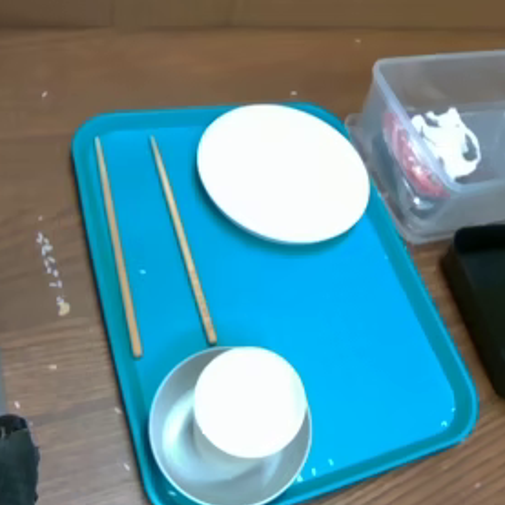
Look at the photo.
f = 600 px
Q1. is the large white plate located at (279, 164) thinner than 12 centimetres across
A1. no

